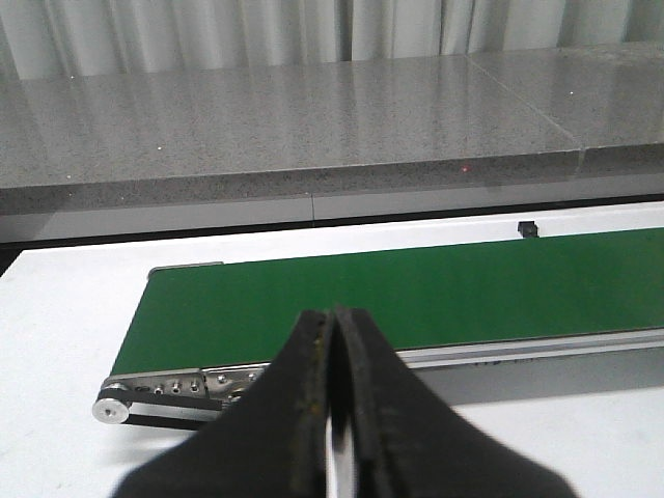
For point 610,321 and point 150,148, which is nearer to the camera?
point 610,321

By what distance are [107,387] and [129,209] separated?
36.1 cm

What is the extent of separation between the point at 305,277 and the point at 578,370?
0.28m

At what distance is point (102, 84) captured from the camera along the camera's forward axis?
1157mm

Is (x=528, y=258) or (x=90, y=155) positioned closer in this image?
(x=528, y=258)

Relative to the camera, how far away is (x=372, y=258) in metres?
0.54

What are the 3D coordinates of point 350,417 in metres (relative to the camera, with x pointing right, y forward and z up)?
(0.003, 0.091, -0.034)

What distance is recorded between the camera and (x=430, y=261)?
0.53 metres

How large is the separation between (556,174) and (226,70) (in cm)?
81.7

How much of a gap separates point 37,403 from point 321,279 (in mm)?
290

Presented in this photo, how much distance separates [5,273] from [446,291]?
575mm

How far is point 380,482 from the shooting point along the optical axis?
0.216ft

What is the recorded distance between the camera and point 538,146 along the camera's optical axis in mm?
704

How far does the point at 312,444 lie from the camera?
69 millimetres

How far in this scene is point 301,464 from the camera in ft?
0.20

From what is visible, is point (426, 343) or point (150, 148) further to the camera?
point (150, 148)

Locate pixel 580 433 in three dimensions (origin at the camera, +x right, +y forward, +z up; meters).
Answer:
(0.206, 0.428, -0.173)

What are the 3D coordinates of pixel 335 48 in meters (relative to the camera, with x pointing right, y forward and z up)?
(0.007, 1.224, 0.426)

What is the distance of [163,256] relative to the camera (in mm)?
693

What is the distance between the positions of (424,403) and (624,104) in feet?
3.02

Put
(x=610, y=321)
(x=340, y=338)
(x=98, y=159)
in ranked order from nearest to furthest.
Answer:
(x=340, y=338)
(x=610, y=321)
(x=98, y=159)

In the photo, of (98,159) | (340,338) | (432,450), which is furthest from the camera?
(98,159)

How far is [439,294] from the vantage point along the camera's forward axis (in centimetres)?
48.4
